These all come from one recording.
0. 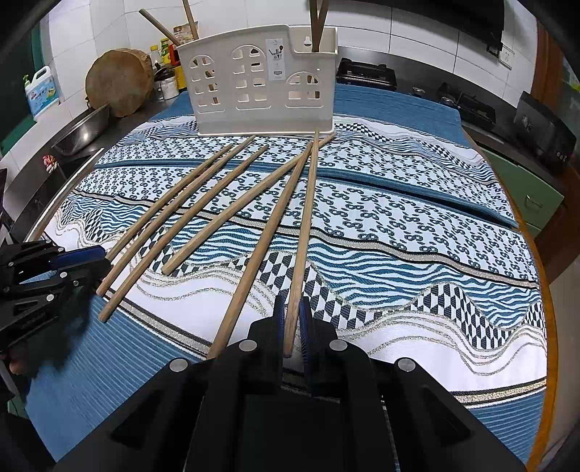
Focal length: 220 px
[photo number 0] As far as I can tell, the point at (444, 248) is 0.145 meters from the camera.
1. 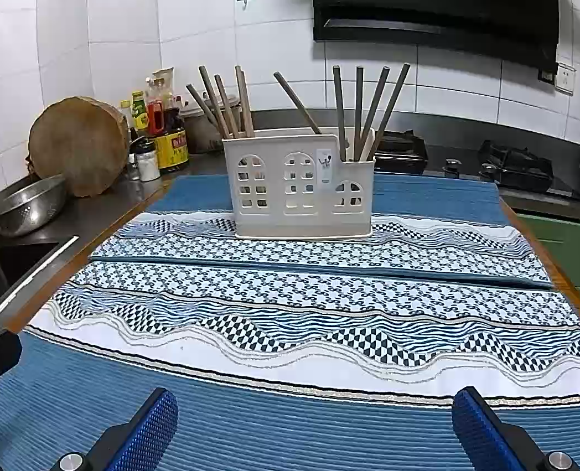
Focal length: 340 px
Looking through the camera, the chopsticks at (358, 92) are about 0.345 meters away.
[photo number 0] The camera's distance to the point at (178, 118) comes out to 0.351 meters.
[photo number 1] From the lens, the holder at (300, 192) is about 0.436 meters away.
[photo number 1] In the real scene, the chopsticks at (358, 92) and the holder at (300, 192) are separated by 0.150 meters, point to point.
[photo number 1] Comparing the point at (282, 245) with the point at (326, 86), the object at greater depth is the point at (326, 86).
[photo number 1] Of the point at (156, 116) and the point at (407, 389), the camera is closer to the point at (407, 389).
